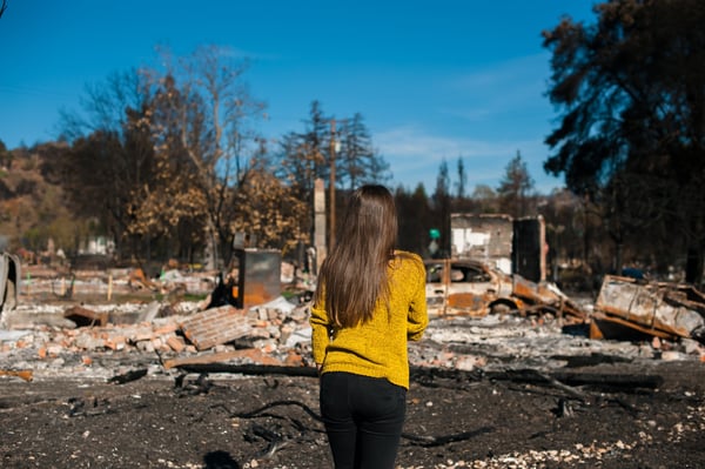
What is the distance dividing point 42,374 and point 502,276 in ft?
35.5

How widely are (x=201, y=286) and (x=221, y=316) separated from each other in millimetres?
14792

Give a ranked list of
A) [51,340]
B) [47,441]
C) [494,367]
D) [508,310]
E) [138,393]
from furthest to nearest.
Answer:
[508,310]
[51,340]
[494,367]
[138,393]
[47,441]

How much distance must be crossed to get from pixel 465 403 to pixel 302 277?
73.4 ft

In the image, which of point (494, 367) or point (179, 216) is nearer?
point (494, 367)

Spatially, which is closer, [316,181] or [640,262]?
[316,181]

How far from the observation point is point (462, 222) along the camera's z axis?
27.8 meters

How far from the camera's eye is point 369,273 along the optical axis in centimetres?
304

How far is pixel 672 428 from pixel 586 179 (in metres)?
27.4

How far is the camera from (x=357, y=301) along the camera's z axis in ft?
9.92

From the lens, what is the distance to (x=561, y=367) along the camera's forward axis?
10.7 metres

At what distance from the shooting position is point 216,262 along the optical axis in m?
30.5

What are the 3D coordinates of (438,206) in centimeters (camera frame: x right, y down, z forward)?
(561, -183, 4662)

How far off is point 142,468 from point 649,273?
28.9 metres

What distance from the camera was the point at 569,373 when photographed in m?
9.07

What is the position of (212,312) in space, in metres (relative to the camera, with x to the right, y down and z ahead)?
(-2.58, 1.42, 13.16)

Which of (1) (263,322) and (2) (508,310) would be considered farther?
(2) (508,310)

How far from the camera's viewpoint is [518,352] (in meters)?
12.2

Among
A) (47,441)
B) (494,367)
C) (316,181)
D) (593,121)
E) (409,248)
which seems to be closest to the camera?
(47,441)

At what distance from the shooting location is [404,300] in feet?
10.2

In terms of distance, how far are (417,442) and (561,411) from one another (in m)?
1.84

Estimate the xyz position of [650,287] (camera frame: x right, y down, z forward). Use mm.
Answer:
(5449, 967, 13125)

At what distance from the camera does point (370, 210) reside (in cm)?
310
